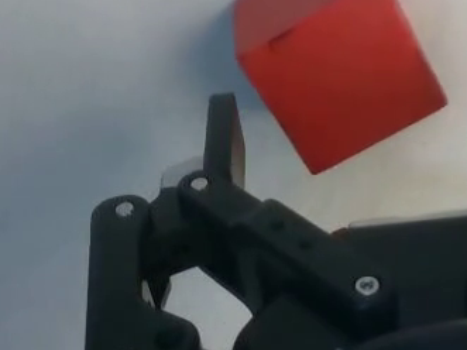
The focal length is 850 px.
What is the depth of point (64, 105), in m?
0.316
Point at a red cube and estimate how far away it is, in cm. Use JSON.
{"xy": [328, 48], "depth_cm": 25.8}
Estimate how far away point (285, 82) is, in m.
0.263
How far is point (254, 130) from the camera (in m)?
0.326
